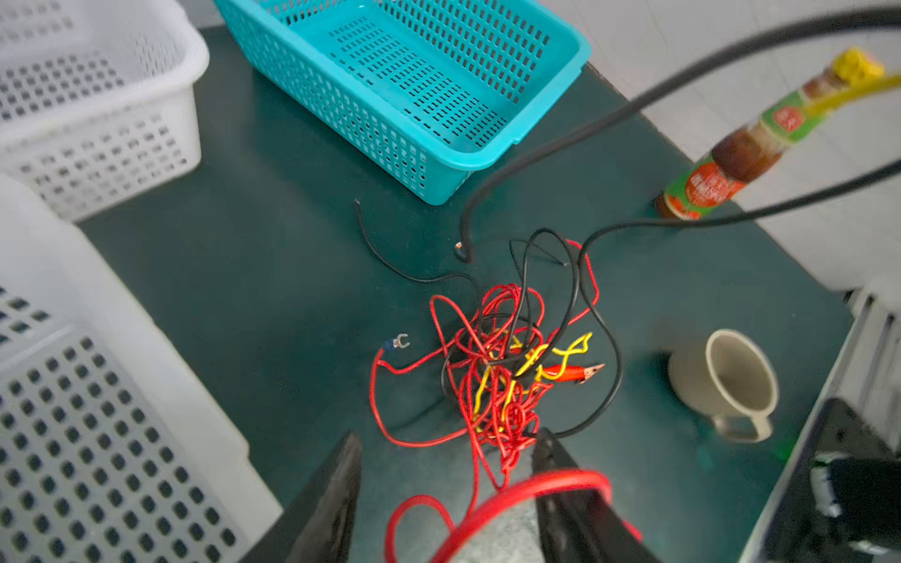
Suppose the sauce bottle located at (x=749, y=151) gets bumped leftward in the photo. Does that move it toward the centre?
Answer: yes
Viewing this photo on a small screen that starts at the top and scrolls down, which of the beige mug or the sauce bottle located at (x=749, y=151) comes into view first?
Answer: the sauce bottle
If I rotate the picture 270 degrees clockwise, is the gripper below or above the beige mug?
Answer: below
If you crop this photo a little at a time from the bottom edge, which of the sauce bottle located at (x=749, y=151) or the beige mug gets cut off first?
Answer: the beige mug
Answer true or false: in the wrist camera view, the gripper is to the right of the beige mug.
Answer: false
